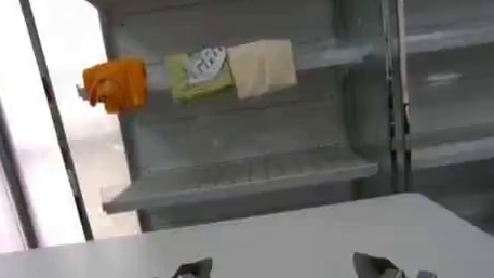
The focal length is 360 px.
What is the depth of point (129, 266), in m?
0.50
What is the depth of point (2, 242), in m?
1.85
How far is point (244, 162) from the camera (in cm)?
146.0
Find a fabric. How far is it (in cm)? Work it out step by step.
Position in the image: (115, 79)
Edge pixels: (88, 90), (146, 82)
Apparent size = sqrt((146 - 88)^2 + (90 - 82)^2) = 59 px
Real size: about 17.7 cm
Distance from the camera = focal length * real size / apparent size = 360 * 17.7 / 59 = 108.0 cm
